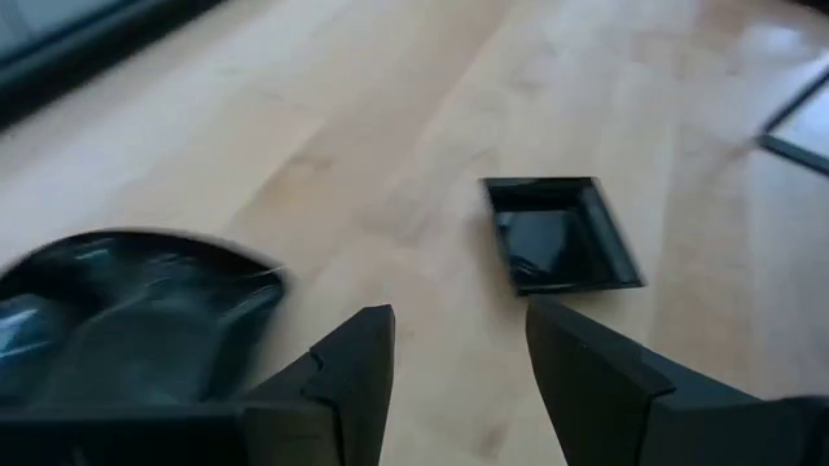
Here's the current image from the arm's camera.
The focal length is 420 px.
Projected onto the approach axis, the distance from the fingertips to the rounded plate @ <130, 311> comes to 29mm.
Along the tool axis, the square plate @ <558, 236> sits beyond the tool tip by 91mm.
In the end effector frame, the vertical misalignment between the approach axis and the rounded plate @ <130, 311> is 18mm down.
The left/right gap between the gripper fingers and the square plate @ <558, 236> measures 56mm right.
